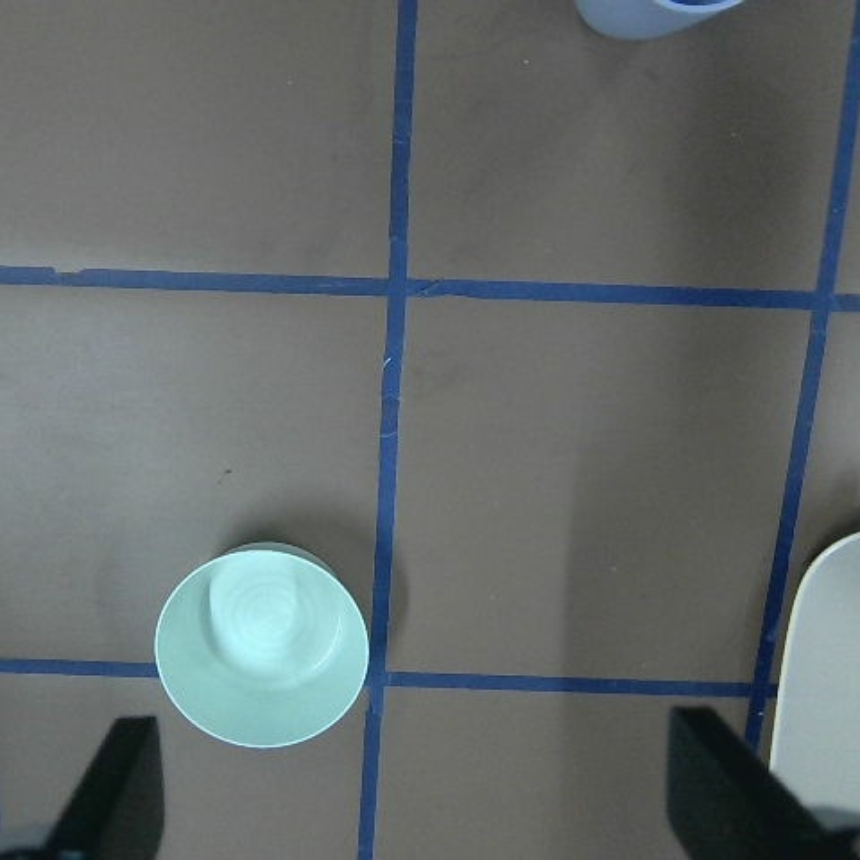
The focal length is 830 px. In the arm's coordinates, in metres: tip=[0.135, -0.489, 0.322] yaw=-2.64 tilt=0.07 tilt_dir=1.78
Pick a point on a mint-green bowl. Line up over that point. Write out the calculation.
Mint-green bowl: at (262, 635)
Going straight down, the gripper lands at: (381, 441)
Error right in the image: about -0.074 m
Error up in the image: about -0.121 m
Image right, in the arm's axes = (cos(yaw), sin(yaw)) = (cos(-2.64), sin(-2.64)) = (-0.877, -0.481)
Image up, in the arm's axes = (-sin(yaw), cos(yaw)) = (0.481, -0.877)
Move = error right * image right + error up * image up = -0.074 * (-0.877, -0.481) + (-0.121) * (0.481, -0.877) = (0.007, 0.142) m
New position = tip + move = (0.135, -0.489) + (0.007, 0.142) = (0.142, -0.347) m
Distance to move = sqrt(0.007^2 + 0.142^2) = 0.142 m
Lined up to begin with (within 0.02 m)? 0.142 >= 0.02, so no
